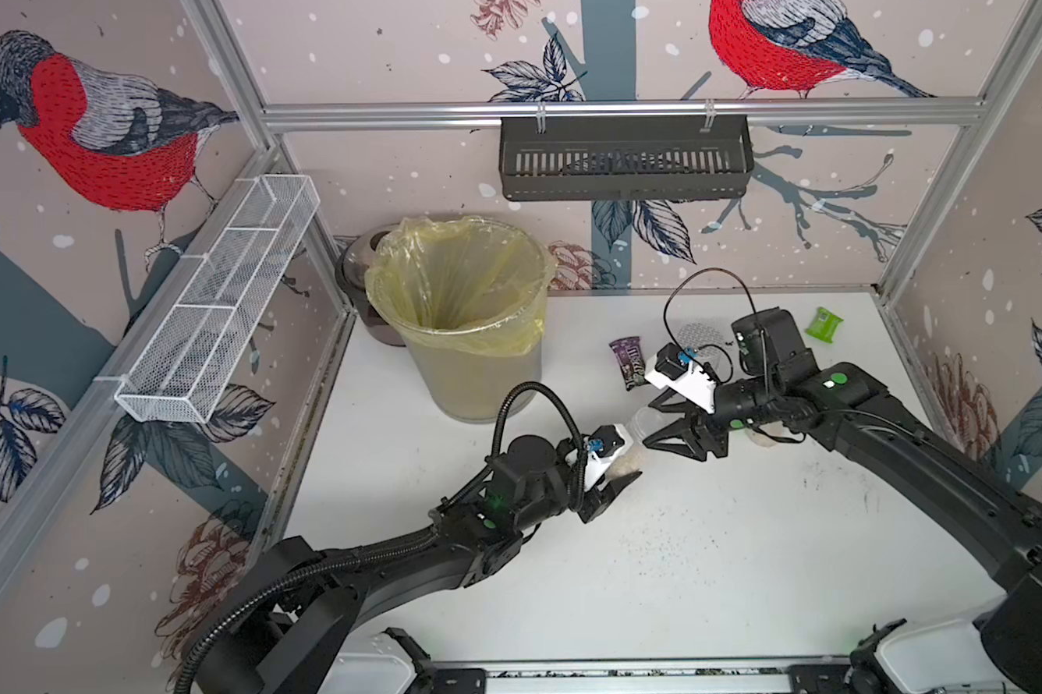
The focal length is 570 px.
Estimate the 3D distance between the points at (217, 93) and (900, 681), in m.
1.225
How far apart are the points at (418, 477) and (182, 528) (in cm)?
33.4
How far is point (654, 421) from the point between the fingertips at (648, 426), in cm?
2.5
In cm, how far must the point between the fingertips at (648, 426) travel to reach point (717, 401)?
11.3
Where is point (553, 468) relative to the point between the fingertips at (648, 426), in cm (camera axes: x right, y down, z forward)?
-12.0, 3.3, -10.2
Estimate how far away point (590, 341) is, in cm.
113.0
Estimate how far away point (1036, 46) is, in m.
0.847
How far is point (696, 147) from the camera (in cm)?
95.8
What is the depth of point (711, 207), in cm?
112.8
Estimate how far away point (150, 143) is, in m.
0.749
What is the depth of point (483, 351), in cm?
84.2
